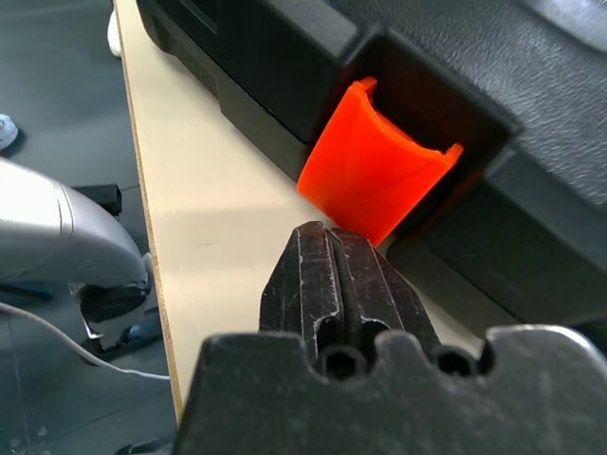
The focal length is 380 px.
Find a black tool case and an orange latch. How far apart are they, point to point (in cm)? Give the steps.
Black tool case: at (503, 78), depth ≈ 7.2 cm
Orange latch: at (367, 174), depth ≈ 7.9 cm
Offset across the image ≈ 3.1 cm
Depth offset = 7.9 - 7.2 = 0.7 cm
Distance = √(offset across the image² + depth offset²) = √(3.1² + 0.7²) = 3.2 cm
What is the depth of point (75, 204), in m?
0.35
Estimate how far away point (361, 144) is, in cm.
7.6
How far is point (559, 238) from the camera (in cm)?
6.5
